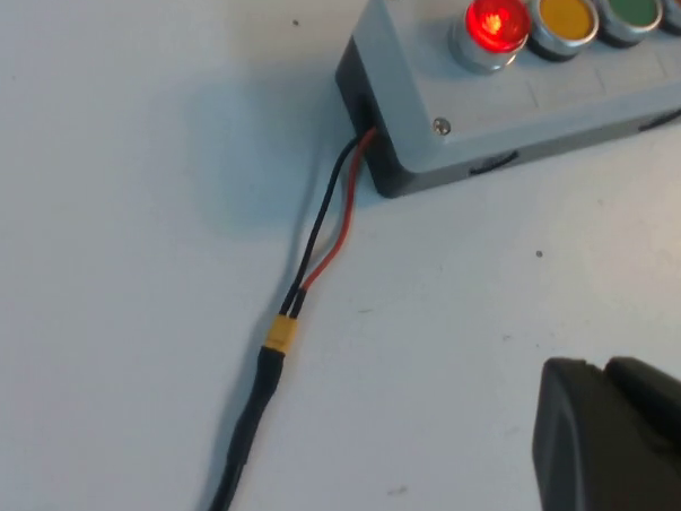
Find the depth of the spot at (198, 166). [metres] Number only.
0.307
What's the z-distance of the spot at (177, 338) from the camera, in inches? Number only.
11.2
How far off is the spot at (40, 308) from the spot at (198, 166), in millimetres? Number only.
89
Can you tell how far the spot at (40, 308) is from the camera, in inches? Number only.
10.8
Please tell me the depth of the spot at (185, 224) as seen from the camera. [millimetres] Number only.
298
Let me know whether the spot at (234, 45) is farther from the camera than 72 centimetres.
no
